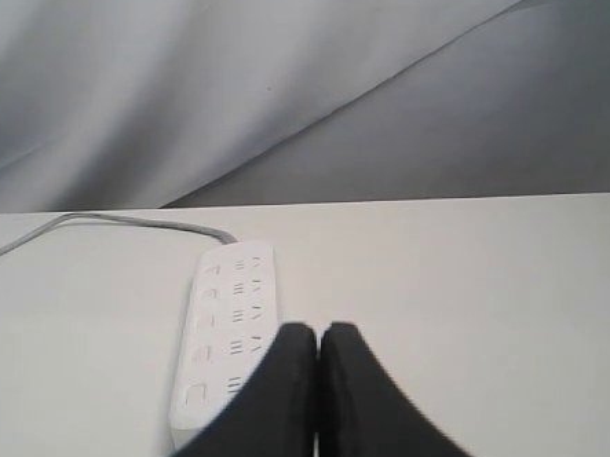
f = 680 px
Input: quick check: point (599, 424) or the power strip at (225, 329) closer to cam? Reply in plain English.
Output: Measured from the camera, the closer of point (599, 424) and the power strip at (225, 329) is point (599, 424).
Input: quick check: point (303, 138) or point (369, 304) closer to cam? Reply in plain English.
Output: Measured from the camera, the closer of point (303, 138) and point (369, 304) is point (369, 304).
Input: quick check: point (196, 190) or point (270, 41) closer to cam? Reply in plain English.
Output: Measured from the camera, the closer of point (196, 190) and point (270, 41) is point (270, 41).
